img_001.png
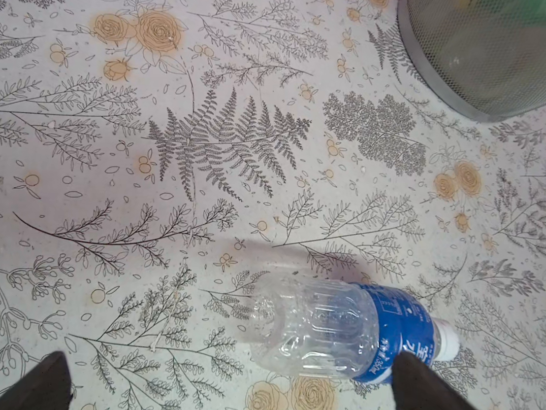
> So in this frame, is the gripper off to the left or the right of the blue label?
Left
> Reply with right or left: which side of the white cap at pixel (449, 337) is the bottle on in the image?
Left
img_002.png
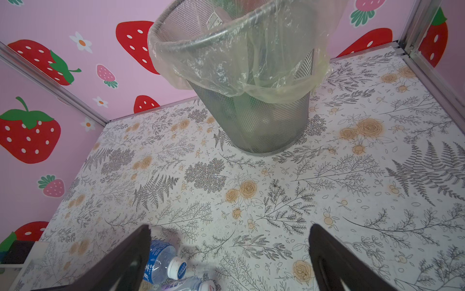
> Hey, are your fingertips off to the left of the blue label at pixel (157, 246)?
No
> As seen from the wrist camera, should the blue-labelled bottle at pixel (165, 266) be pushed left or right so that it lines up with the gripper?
Right
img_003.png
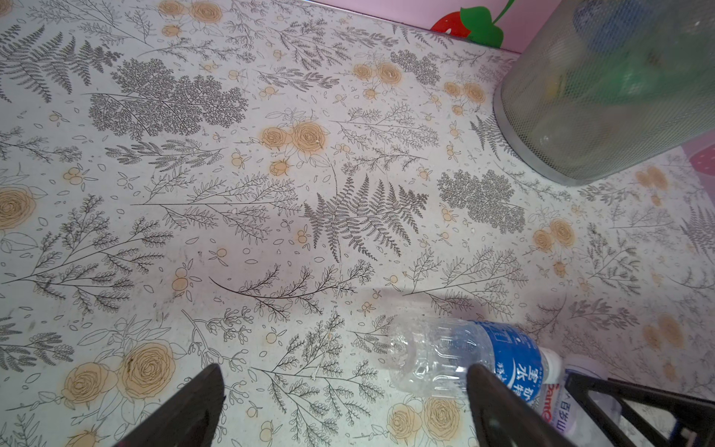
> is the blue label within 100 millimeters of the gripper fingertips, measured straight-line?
No
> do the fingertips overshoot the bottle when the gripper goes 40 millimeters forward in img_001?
No
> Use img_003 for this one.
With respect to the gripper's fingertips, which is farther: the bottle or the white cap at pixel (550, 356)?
The white cap
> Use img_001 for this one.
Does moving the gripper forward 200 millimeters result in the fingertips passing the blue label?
Yes
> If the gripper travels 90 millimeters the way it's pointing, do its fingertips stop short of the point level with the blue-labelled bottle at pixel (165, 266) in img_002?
Yes
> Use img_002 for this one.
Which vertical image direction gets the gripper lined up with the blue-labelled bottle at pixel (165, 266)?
Down
